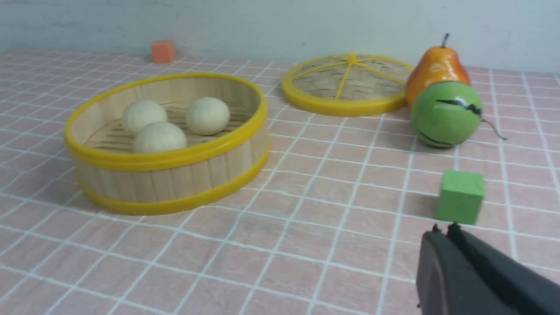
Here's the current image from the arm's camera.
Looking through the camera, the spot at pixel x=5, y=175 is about 52.0 cm away.
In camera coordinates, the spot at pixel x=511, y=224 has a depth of 37.5 cm.
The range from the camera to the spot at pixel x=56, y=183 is 49.4 cm.
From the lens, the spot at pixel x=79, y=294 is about 33.8 cm away.
